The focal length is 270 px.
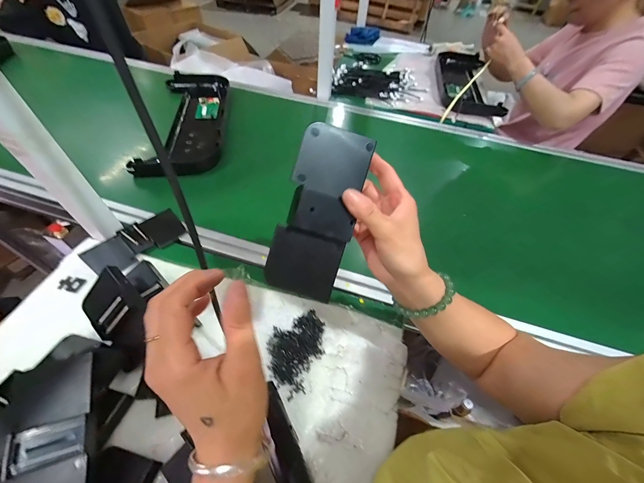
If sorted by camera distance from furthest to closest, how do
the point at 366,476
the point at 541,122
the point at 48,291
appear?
the point at 541,122
the point at 48,291
the point at 366,476

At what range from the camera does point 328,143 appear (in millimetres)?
252

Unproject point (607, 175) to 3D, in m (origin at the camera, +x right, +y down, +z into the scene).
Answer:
(0.836, -0.194, 0.793)

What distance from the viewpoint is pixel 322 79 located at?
0.898 meters

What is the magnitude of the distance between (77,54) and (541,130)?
1.784 m

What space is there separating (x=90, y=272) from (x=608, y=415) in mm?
657

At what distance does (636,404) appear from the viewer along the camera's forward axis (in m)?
0.165

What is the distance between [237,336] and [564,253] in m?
1.105

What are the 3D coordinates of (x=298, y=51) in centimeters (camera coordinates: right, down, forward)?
(-15.5, -124.1, 177.3)

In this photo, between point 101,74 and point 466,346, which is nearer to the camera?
point 466,346

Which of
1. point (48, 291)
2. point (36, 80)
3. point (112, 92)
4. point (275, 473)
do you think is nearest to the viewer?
point (275, 473)

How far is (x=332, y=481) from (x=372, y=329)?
0.197m

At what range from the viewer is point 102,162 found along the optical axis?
4.545ft

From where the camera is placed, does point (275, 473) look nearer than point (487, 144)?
Yes

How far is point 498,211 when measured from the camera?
3.220 ft

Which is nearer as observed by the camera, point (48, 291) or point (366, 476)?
point (366, 476)

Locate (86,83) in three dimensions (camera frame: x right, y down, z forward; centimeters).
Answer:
(-104.4, -69.9, 120.0)

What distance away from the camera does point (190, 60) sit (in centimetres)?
150.5

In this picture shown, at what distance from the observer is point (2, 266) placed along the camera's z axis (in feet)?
4.137

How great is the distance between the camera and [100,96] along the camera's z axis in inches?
49.30

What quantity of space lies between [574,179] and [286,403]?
1048mm

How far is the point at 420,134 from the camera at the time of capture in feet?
2.906

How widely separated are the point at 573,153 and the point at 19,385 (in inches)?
51.05
